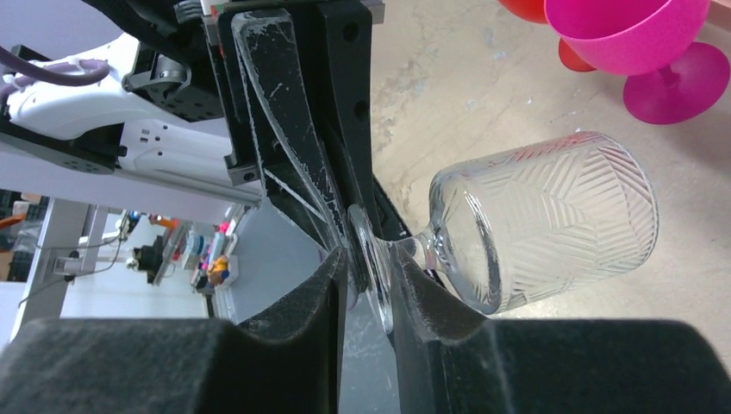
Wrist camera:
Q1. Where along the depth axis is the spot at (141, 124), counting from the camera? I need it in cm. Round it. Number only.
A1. 46

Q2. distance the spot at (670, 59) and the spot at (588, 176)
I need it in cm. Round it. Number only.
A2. 18

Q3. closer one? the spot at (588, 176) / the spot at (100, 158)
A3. spot at (588, 176)

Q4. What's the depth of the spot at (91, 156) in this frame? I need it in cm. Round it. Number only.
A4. 42

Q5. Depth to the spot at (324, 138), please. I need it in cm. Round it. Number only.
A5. 17

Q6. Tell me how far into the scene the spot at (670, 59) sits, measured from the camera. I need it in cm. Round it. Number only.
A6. 25

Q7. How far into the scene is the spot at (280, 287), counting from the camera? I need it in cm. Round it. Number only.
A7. 76

